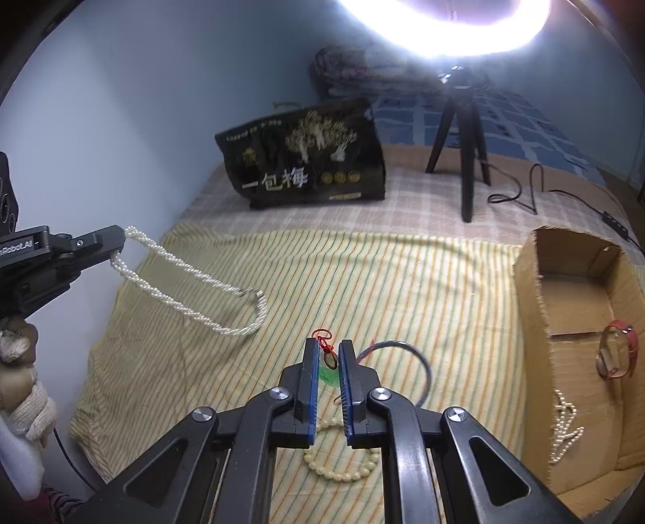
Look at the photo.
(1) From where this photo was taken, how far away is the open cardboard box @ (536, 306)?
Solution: 142 mm
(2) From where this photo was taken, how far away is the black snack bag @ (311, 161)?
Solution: 317 mm
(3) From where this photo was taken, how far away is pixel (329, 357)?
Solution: 126 mm
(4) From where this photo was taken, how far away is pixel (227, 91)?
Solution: 489 mm
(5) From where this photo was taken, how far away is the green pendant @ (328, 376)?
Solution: 125 mm
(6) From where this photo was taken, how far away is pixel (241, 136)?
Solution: 305 mm
